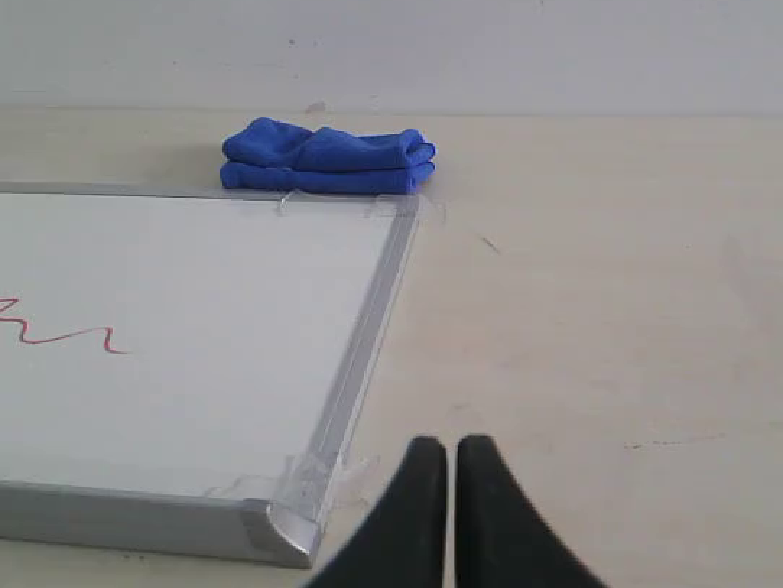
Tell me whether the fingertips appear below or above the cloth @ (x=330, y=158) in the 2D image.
below
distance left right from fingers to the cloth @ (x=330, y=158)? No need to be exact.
left 9 centimeters
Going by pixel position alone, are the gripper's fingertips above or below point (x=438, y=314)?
below
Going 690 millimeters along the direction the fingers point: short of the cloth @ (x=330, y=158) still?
no
